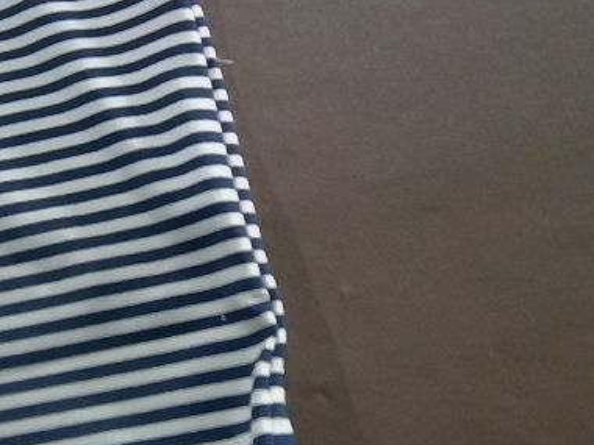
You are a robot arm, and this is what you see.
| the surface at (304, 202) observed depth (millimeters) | 180 |
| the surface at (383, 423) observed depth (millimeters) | 168 |
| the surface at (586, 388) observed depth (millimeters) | 168 |
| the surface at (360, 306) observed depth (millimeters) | 174 |
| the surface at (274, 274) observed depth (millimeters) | 177 |
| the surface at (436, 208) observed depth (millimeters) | 178 |
